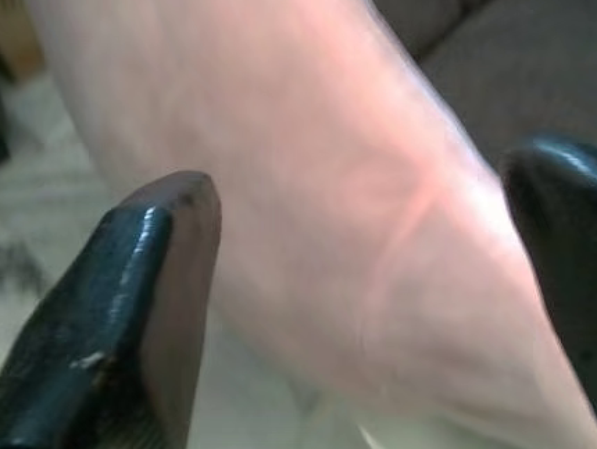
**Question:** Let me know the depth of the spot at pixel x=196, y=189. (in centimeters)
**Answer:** It's roughly 8.7 centimeters from the lens.

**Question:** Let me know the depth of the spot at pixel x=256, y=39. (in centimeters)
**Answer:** It's roughly 21.4 centimeters from the lens.

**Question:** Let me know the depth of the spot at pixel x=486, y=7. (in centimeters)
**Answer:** It's roughly 50.1 centimeters from the lens.

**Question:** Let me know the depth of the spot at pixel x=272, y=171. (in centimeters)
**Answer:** It's roughly 22.8 centimeters from the lens.

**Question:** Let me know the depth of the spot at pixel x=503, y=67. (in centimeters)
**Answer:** It's roughly 49.4 centimeters from the lens.

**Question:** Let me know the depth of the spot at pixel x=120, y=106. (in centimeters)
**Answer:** It's roughly 25.5 centimeters from the lens.

